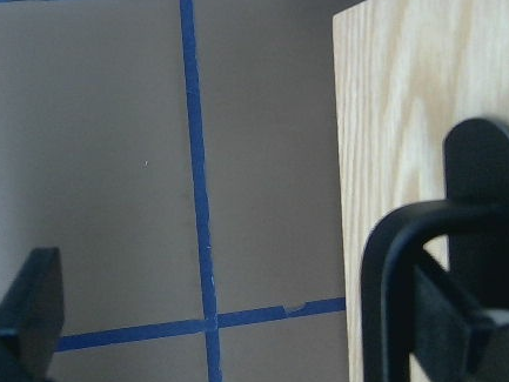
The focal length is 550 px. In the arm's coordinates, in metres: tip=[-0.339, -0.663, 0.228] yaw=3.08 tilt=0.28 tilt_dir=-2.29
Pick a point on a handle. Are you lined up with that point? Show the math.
Handle: pixel (388, 320)
Going straight down, the gripper lands at: (153, 191)
Error right in the image ≈ 0.036 m
Error up in the image ≈ -0.010 m
Image right, in the arm's axes = (cos(yaw), sin(yaw)) = (cos(3.08), sin(3.08)) = (-0.998, 0.062)
Image up, in the arm's axes = (-sin(yaw), cos(yaw)) = (-0.062, -0.998)
Move = error right * image right + error up * image up = 0.036 * (-0.998, 0.062) + (-0.010) * (-0.062, -0.998) = (-0.035, 0.012) m
Goal = tip + move = (-0.339, -0.663) + (-0.035, 0.012) = (-0.374, -0.651) m
Length of the move = sqrt((-0.035)^2 + 0.012^2) = 0.037 m
Lined up (within 0.02 m)? 0.037 >= 0.02, so no
